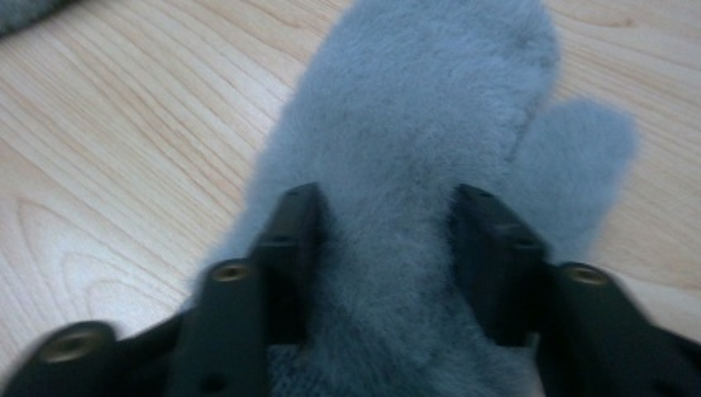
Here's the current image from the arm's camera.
(1) What is the distance between the camera and the spot at (52, 131)? [meters] Digits only.
Solution: 0.143
(2) Would the spot at (425, 336) be more than 0.2 meters from the camera in this shot? (Y/N)
Solution: N
(3) What is the distance between the camera and the spot at (273, 225)? [meters] Digits only.
Solution: 0.078
(4) How far are the spot at (425, 336) and the spot at (567, 141) from each other? [meters] Digits only.
Solution: 0.082
